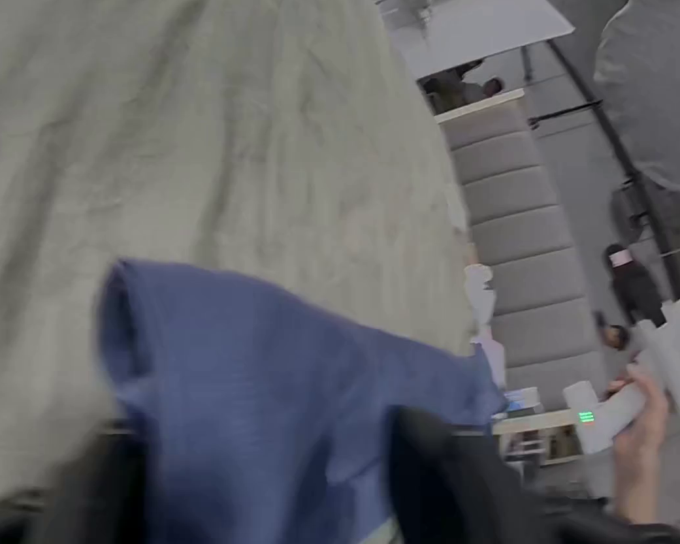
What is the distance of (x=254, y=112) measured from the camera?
0.222m

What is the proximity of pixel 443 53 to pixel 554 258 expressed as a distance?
2.446 meters

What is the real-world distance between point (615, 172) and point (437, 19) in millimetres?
5377

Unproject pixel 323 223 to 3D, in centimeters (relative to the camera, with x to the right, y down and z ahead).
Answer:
(-1.2, -3.6, 27.3)

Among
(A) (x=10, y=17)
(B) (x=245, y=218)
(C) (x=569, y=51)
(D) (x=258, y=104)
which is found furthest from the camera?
(C) (x=569, y=51)

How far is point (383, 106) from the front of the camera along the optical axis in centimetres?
56.4

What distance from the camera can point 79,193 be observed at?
110 mm

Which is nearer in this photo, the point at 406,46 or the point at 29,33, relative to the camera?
the point at 29,33

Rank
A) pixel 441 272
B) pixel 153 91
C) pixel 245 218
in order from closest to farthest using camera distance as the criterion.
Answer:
1. pixel 153 91
2. pixel 245 218
3. pixel 441 272

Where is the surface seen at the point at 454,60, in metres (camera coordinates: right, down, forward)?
(0.971, -1.674, 2.606)

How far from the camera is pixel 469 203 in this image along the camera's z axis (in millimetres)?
1226

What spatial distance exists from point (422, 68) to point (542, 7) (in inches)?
51.84

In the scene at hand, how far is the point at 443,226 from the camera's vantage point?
31.45 inches

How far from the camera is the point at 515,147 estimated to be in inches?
47.27

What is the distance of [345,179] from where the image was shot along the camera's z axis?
33.5cm

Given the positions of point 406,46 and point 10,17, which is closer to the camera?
point 10,17

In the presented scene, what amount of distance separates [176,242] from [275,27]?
0.241 m

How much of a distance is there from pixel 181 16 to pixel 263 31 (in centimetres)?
10.1

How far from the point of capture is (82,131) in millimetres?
112

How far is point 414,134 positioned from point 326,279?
0.620 metres

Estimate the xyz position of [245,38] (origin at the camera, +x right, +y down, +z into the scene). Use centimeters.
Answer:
(-6.5, -17.1, 23.0)

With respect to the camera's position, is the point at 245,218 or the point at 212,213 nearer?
the point at 212,213

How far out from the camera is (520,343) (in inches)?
40.12
